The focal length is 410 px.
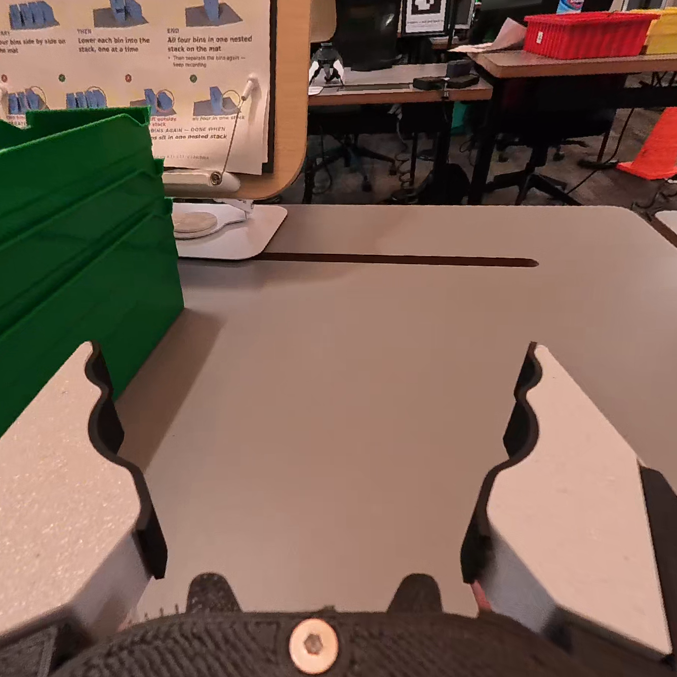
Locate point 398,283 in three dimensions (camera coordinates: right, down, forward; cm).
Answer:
(5.9, -5.4, 42.8)

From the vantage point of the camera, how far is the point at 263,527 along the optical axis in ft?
0.71

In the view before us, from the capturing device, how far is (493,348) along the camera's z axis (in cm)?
34.1

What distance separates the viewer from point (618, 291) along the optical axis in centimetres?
40.8

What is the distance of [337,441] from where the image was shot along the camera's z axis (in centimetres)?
26.6

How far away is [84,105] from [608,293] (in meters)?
0.53

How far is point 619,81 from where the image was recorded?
148.4 centimetres

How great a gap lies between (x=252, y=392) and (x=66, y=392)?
21.1cm

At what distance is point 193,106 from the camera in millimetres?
381

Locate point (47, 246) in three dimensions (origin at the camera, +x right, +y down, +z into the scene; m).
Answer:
(-0.159, -0.049, 0.215)

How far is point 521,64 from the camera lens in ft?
4.59

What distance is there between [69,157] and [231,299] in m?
0.20

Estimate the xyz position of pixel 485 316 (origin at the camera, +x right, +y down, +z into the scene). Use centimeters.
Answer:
(13.0, -1.7, 37.9)

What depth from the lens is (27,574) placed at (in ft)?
0.18

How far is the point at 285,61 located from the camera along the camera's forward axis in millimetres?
372
